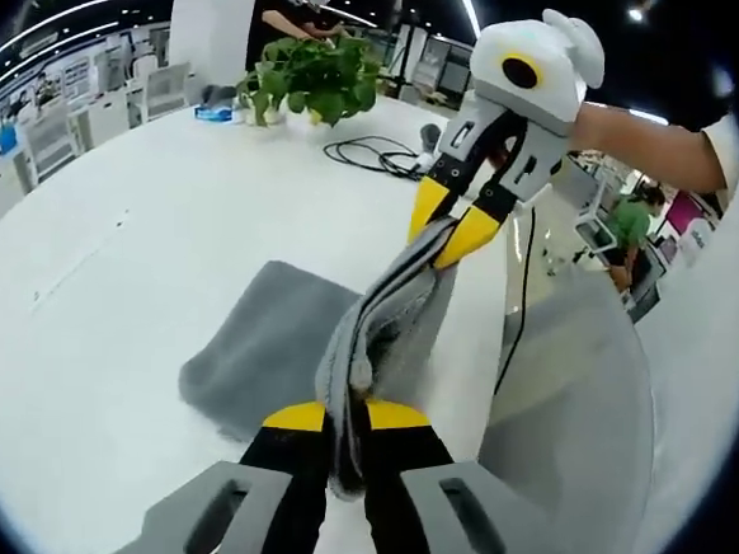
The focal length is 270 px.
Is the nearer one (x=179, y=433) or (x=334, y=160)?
(x=179, y=433)

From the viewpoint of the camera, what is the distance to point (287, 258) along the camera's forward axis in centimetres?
33.4

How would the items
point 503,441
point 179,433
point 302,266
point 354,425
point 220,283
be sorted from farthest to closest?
point 302,266 > point 220,283 > point 503,441 > point 179,433 > point 354,425

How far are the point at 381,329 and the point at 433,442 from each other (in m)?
0.07

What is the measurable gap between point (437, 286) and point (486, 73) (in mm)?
148

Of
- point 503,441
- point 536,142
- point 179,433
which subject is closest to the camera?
point 536,142

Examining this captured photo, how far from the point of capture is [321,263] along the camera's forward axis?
344 mm

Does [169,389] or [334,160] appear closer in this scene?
[169,389]

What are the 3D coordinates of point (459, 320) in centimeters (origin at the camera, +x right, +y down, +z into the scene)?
(11.8, 5.7, 33.7)

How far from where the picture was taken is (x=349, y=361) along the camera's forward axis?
0.351ft

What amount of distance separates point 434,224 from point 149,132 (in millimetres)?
927

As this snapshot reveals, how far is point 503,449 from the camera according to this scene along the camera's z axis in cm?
22.0

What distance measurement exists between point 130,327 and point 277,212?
0.27 meters

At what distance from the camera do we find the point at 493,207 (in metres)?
0.15

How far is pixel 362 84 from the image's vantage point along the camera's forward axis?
52.5 cm

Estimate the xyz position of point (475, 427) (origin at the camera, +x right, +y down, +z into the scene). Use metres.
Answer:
(0.116, 0.160, 0.241)

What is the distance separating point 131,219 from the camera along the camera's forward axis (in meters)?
0.31

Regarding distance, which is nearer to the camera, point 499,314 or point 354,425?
point 354,425

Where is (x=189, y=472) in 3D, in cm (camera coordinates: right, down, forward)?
(-14.9, 16.6, 14.3)

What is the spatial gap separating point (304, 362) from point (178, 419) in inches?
5.48

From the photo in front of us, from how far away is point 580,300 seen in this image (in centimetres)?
26.5

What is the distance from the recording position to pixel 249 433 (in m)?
0.19

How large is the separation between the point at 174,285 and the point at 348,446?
11.33 inches
